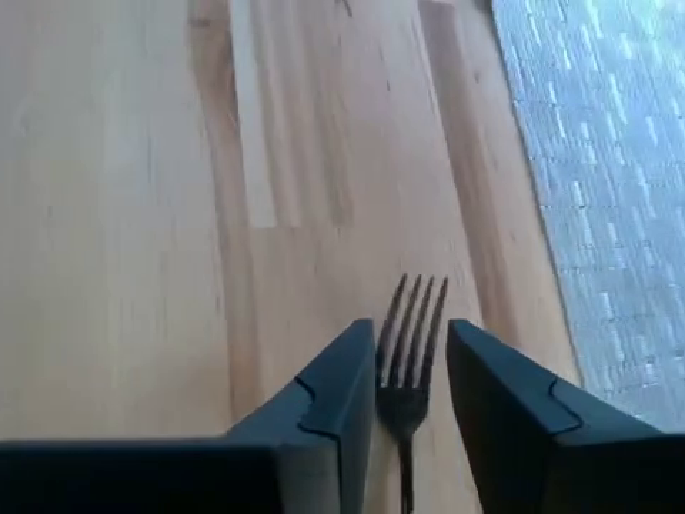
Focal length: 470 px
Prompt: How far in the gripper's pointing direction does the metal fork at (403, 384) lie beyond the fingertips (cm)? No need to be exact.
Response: 4

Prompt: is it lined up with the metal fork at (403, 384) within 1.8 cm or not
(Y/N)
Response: N.

